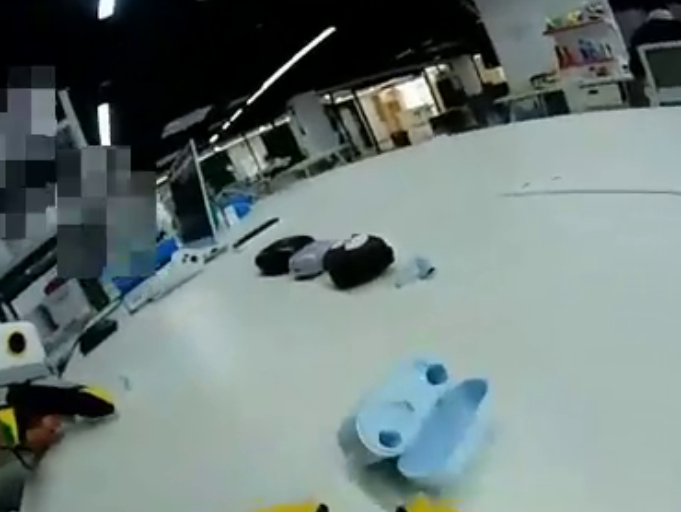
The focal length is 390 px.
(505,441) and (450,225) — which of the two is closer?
(505,441)

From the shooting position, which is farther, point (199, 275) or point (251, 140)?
point (251, 140)

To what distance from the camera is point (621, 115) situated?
0.58 m

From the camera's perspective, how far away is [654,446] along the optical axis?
83 millimetres

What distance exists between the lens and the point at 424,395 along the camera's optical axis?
13.0 centimetres

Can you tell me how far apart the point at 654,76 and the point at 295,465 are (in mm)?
2581

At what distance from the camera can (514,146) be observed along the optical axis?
1.964 ft

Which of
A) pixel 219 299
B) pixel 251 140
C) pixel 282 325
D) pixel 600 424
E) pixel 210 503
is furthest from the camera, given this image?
pixel 251 140

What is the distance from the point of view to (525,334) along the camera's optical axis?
0.554 feet

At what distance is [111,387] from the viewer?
14.67 inches

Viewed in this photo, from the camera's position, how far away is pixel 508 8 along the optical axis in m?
4.00

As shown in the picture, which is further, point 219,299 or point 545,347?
point 219,299

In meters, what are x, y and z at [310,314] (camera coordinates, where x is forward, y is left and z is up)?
(0.305, 0.024, -0.046)

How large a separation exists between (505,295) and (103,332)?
723 mm

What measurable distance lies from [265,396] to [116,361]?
0.36m

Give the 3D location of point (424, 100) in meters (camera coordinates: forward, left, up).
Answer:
(5.433, -1.201, 2.378)

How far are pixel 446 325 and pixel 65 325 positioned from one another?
246.6cm

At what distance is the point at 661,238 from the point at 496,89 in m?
5.60

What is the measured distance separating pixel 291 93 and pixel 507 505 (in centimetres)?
609.7

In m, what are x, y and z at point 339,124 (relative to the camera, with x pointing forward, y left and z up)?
(5.621, 0.034, 1.990)

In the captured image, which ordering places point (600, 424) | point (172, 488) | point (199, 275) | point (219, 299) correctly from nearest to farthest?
point (600, 424), point (172, 488), point (219, 299), point (199, 275)

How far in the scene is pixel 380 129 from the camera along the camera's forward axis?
5.59m

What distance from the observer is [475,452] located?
121 millimetres
